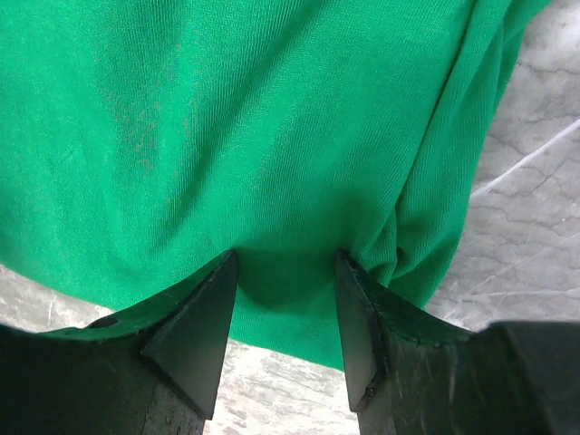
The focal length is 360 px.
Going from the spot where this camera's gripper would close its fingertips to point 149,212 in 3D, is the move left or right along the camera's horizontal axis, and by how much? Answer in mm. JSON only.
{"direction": "left", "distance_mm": 53}

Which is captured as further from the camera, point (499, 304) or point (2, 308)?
point (2, 308)

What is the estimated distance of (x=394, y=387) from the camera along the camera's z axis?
0.185 feet

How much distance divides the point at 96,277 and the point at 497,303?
0.598 ft

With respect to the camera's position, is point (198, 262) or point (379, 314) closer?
point (379, 314)

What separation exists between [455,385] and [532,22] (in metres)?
0.108

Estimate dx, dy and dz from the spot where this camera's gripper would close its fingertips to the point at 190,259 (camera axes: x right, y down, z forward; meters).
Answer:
(-0.040, 0.000, 0.002)

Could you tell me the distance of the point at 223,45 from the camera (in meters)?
0.105

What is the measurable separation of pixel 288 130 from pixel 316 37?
0.028 meters

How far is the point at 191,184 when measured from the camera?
0.133 m

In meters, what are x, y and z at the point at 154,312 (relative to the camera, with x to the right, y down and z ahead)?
(-0.034, 0.023, 0.083)

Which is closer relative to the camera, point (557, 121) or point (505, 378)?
point (505, 378)

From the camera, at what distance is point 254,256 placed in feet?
0.465

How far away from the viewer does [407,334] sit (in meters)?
0.065

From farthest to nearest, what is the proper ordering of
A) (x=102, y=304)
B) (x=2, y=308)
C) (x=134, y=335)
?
(x=2, y=308), (x=102, y=304), (x=134, y=335)

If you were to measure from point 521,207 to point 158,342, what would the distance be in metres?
0.125

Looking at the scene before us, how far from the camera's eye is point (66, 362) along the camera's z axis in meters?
0.046

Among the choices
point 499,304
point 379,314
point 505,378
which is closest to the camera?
point 505,378

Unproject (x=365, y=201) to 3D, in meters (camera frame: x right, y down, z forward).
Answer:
(0.023, -0.005, 0.121)

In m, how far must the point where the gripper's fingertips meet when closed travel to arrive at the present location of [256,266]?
0.012

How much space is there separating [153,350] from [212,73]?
3.21 inches

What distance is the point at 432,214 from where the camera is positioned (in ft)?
0.386

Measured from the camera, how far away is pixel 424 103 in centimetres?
10.4

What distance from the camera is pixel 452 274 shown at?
0.479ft

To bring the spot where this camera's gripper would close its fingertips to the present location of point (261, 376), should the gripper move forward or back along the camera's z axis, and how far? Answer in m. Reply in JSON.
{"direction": "forward", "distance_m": 0.063}

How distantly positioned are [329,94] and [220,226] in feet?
0.212

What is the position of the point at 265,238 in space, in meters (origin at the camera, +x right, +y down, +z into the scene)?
(-0.012, 0.009, 0.136)
